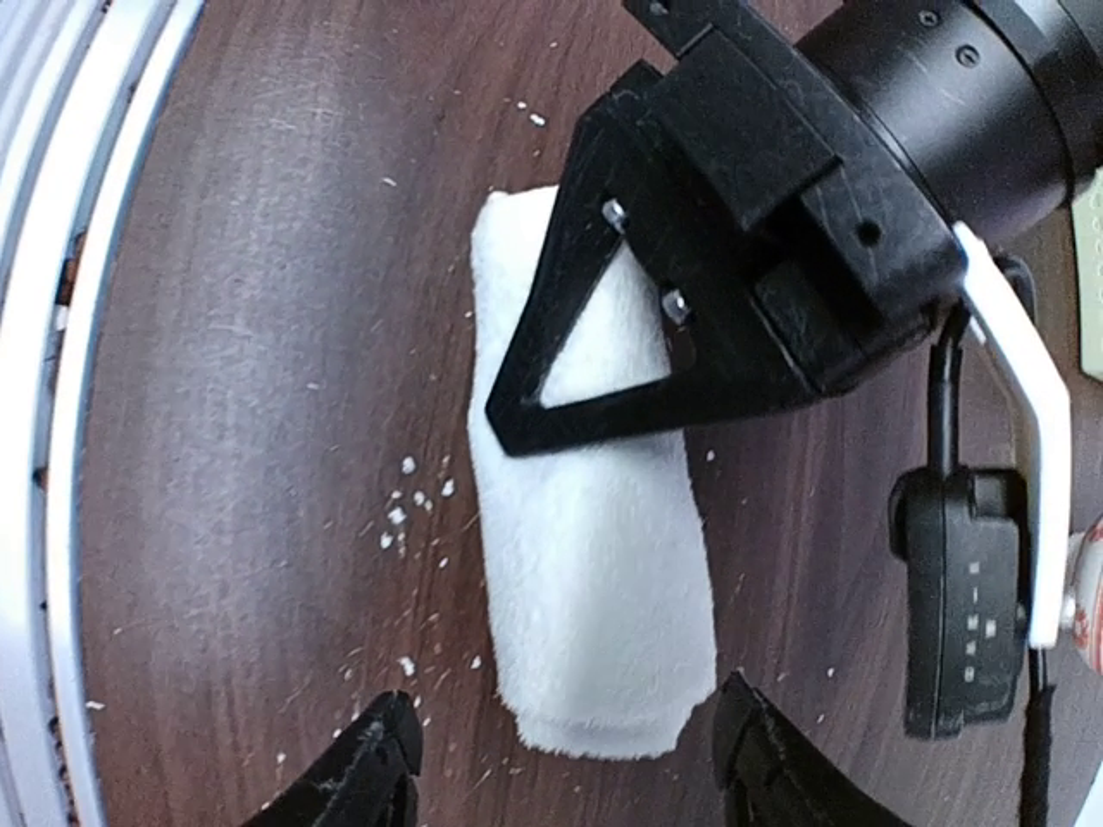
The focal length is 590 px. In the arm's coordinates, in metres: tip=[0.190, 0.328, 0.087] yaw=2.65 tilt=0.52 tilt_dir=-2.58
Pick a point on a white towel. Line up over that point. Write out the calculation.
White towel: at (598, 590)
Where the gripper would land: (531, 661)
Gap right in the picture: about 0.014 m
Gap up in the picture: about 0.016 m
Picture right, in the arm's axes = (cos(yaw), sin(yaw)) = (cos(2.65), sin(2.65)) = (-0.882, 0.472)
Picture up, in the arm's axes = (-sin(yaw), cos(yaw)) = (-0.472, -0.882)
Move = gap right * picture right + gap up * picture up = 0.014 * (-0.882, 0.472) + 0.016 * (-0.472, -0.882) = (-0.020, -0.008) m
Target = tip + move = (0.190, 0.328) + (-0.020, -0.008) = (0.170, 0.320) m
Distance to move = sqrt((-0.020)^2 + (-0.008)^2) = 0.022 m
Lined up to begin with (within 0.02 m)? 0.022 >= 0.02, so no
